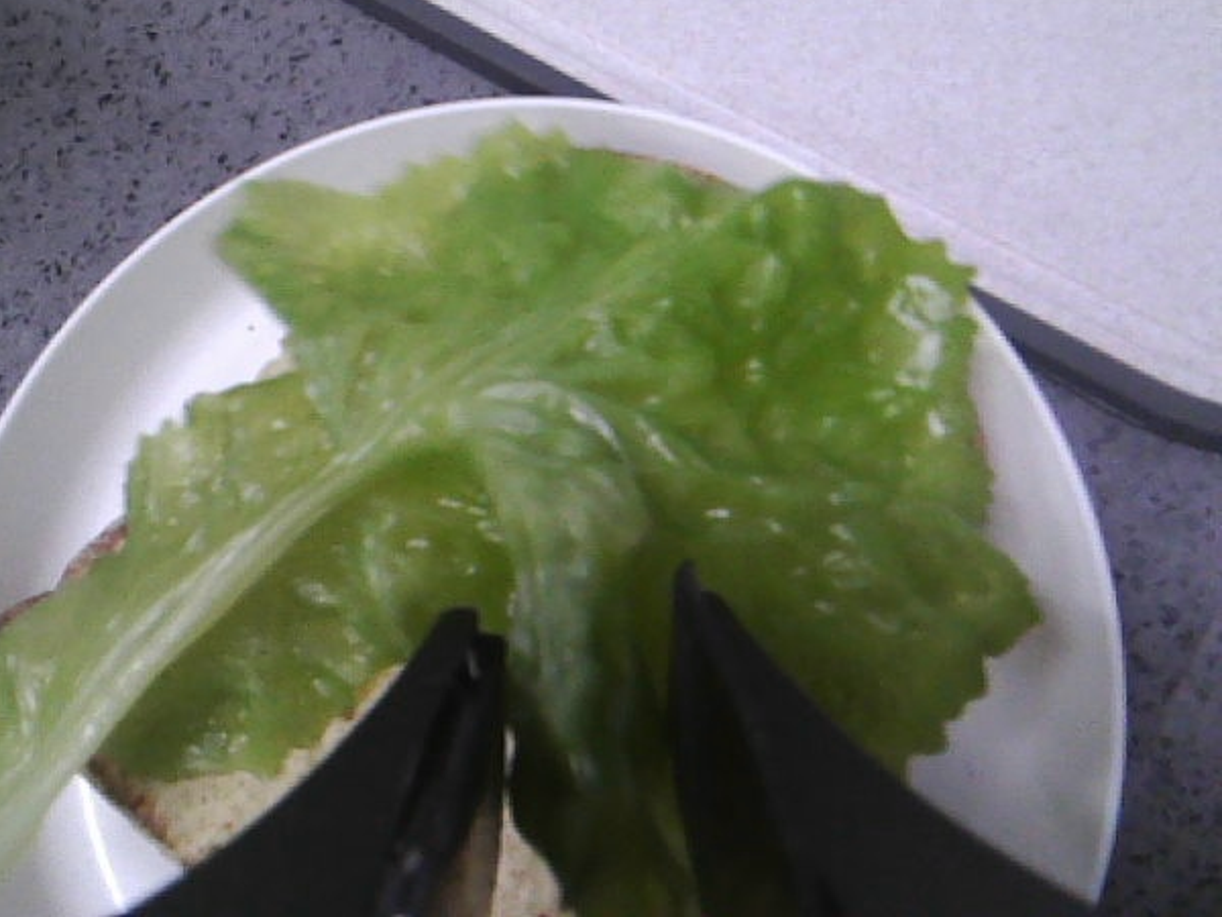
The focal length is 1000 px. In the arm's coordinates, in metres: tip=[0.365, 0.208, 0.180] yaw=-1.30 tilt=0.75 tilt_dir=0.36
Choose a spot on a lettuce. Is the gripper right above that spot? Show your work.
Lettuce: at (591, 367)
Spot straight below the gripper: (589, 679)
Gap right in the picture ≈ 0.001 m
Gap up in the picture ≈ 0.041 m
Picture right, in the arm's axes = (cos(yaw), sin(yaw)) = (cos(-1.30), sin(-1.30)) = (0.267, -0.964)
Picture up, in the arm's axes = (-sin(yaw), cos(yaw)) = (0.964, 0.267)
Move = gap right × picture right + gap up × picture up = 0.001 × (0.267, -0.964) + 0.041 × (0.964, 0.267) = (0.040, 0.010) m
Goal = tip + move = (0.365, 0.208) + (0.040, 0.010) = (0.405, 0.218) m
Distance to move = √(0.040² + 0.010²) = 0.041 m
Lined up (within 0.02 m)? 0.041 ≥ 0.02, so no
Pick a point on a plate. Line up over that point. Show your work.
Plate: at (174, 327)
Spot straight below the gripper: (589, 679)
Gap right in the picture ≈ -0.080 m
Gap up in the picture ≈ 0.072 m
Picture right, in the arm's axes = (cos(yaw), sin(yaw)) = (cos(-1.30), sin(-1.30)) = (0.267, -0.964)
Picture up, in the arm's axes = (-sin(yaw), cos(yaw)) = (0.964, 0.267)
Move = gap right × picture right + gap up × picture up = -0.080 × (0.267, -0.964) + 0.072 × (0.964, 0.267) = (0.048, 0.096) m
Goal = tip + move = (0.365, 0.208) + (0.048, 0.096) = (0.413, 0.304) m
Distance to move = √(0.048² + 0.096²) = 0.107 m
Lined up before the move (within 0.02 m)? 0.107 ≥ 0.02, so no
